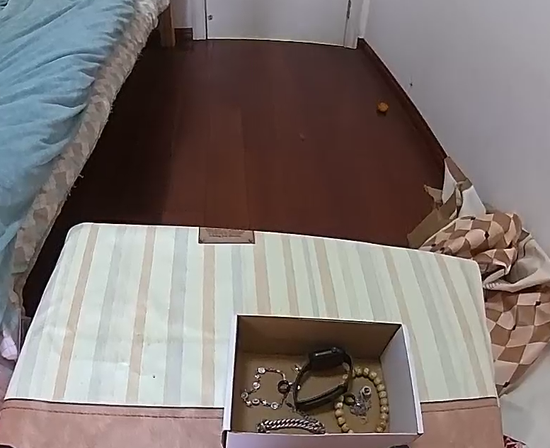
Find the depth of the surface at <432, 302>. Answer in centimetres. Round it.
55
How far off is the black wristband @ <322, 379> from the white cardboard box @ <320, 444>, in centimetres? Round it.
10
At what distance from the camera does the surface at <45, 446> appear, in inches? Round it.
14
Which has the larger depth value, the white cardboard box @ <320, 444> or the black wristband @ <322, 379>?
black wristband
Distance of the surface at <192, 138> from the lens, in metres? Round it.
1.58
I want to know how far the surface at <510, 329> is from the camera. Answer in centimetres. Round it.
84
